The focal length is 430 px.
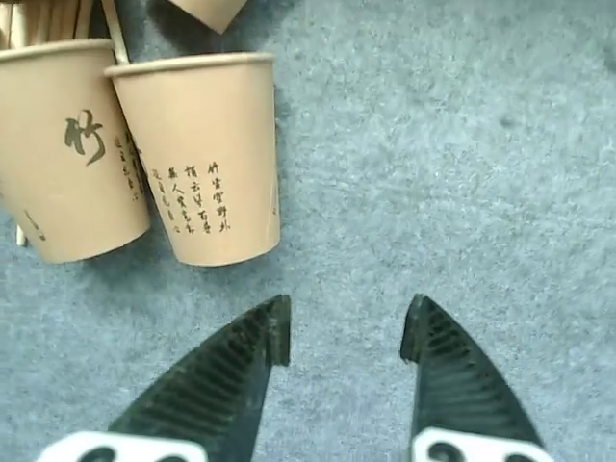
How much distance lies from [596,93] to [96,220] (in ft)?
0.861

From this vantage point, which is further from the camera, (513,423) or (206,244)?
(206,244)

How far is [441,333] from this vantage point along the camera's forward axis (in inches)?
4.40

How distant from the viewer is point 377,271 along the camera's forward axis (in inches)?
9.86

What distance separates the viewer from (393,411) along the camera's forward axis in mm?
270

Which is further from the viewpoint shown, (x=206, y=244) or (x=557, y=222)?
(x=557, y=222)

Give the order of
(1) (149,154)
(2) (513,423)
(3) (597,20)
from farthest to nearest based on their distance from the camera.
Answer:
1. (3) (597,20)
2. (1) (149,154)
3. (2) (513,423)

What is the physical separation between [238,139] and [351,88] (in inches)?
3.27

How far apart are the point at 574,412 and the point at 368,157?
211 millimetres

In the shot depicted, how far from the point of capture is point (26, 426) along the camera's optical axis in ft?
0.850

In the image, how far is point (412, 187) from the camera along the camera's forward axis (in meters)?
0.242

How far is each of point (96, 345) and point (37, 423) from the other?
0.065 metres

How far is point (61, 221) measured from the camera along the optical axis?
18.2 cm

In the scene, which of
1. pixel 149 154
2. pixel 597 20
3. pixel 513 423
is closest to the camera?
pixel 513 423

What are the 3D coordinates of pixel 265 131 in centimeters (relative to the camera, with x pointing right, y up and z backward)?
(-2.3, 4.3, -18.6)

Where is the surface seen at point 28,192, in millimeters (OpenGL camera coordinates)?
(-117, 16, -176)

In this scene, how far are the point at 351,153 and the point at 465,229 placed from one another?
0.079 metres

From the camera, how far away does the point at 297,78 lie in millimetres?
227

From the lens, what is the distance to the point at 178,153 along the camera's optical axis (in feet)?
0.563

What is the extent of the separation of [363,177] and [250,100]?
0.086m

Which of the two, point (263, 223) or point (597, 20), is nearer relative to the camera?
point (263, 223)

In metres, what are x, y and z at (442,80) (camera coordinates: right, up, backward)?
(0.065, 0.081, -0.232)

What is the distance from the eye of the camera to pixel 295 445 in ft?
0.893
